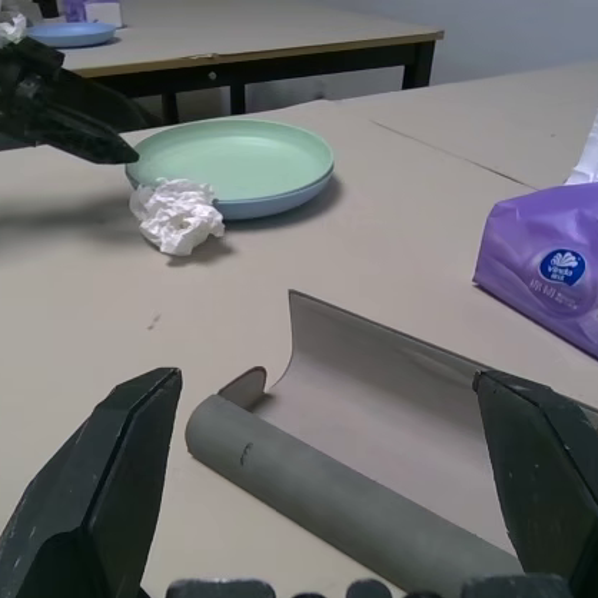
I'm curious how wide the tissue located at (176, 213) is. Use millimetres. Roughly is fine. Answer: About 57 millimeters
